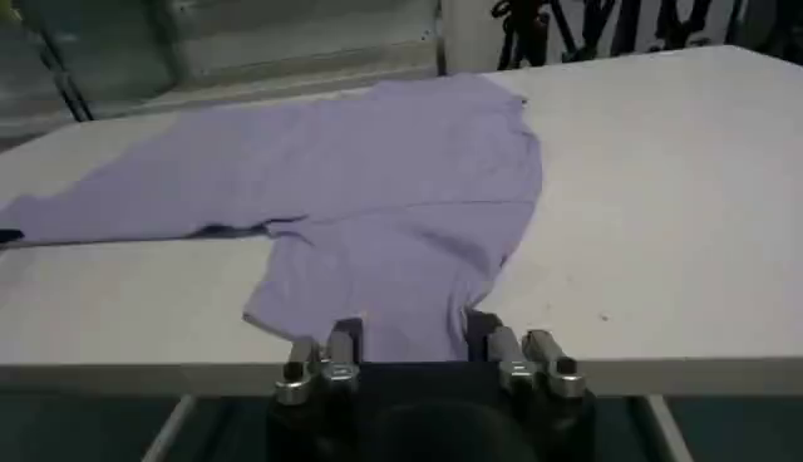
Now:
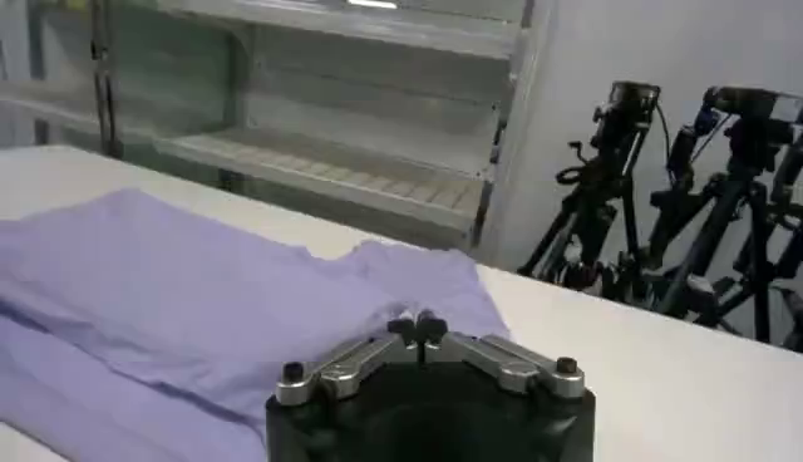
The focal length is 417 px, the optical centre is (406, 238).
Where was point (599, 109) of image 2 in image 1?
out of view
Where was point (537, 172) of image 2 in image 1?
[472, 13]
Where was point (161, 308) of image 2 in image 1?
[265, 153]
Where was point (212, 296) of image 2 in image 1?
[292, 140]
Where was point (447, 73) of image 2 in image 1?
out of view
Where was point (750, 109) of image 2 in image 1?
out of view
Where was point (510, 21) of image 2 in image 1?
out of view
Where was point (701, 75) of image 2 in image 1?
out of view
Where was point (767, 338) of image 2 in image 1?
hidden
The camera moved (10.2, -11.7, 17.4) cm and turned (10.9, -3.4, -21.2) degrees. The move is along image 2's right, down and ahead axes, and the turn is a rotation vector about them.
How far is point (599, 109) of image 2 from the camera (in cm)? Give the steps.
Match in image 1: out of view, so can't triangulate
Estimated depth: about 94.1 cm
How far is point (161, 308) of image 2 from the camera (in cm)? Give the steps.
Match in image 1: (265, 153)
Lens distortion: small
Corrected for the turn = (265, 153) rotated by (-10.9, 3.4, 21.2) degrees = (319, 194)
Shift in x = 319 - 161 = 158 px
Pixels from centre = 319 - 406 = -87 px
Depth = (focal length * move right - pixels from centre * move ahead) / shift = (417 * 10.2 - (-87) * 17.4) / 158 = (4253.4 - (-1513.8)) / 158 = 5767.2 / 158 = 36.5 cm
